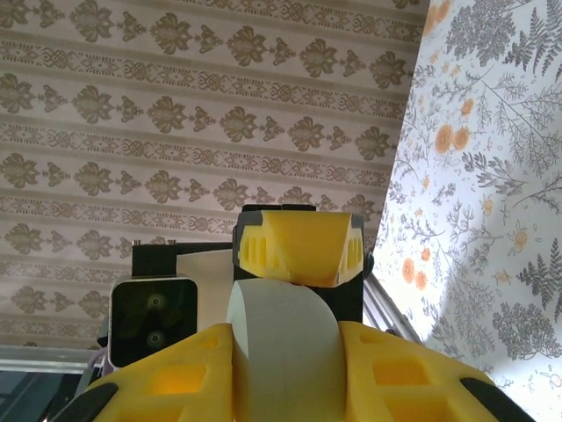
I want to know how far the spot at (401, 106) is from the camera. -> 0.681 m
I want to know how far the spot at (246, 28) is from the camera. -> 0.619 m
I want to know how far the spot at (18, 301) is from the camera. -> 0.733 m
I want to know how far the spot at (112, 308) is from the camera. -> 0.158 m
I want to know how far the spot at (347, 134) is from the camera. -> 0.689 m
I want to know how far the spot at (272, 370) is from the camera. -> 0.074 m
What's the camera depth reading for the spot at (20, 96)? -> 0.616 m
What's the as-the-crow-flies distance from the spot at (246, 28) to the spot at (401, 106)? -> 0.333 m
